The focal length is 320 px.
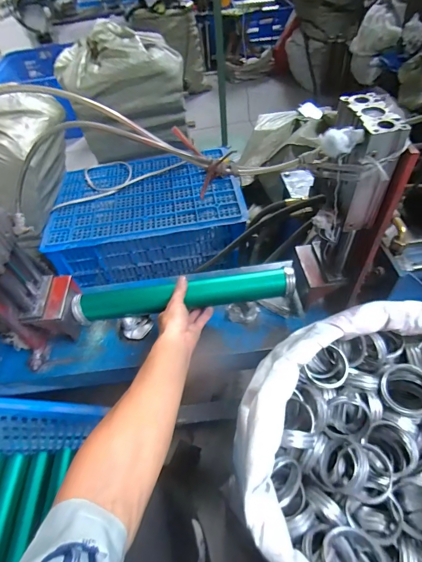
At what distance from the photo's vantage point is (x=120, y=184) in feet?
3.605

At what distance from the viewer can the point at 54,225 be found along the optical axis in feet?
3.241

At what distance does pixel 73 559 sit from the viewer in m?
0.238

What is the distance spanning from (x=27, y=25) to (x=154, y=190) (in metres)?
2.039

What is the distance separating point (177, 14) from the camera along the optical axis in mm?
1954

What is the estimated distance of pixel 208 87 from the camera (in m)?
2.411

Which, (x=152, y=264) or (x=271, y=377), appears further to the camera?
(x=152, y=264)

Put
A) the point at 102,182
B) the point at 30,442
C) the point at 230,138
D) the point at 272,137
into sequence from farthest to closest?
the point at 230,138 > the point at 272,137 > the point at 102,182 > the point at 30,442

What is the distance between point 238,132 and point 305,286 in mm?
1543

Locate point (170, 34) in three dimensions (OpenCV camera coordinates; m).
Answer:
(-0.257, -1.547, 1.998)

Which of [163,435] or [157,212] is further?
[157,212]

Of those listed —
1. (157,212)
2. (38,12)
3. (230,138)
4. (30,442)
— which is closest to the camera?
(30,442)

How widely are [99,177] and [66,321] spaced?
0.761m

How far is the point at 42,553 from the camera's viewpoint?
9.33 inches

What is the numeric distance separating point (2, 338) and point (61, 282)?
15.1 cm

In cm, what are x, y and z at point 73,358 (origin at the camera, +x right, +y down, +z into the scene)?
(-24.6, 13.9, 57.0)

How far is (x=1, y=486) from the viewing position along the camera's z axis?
738 millimetres

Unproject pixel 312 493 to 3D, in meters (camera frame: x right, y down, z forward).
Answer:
(0.118, 0.248, 0.371)

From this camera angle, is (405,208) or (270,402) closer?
(270,402)

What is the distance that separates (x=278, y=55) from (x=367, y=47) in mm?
931

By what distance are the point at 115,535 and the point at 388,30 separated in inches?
80.04

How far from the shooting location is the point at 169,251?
100.3 centimetres

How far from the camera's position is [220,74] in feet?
5.136
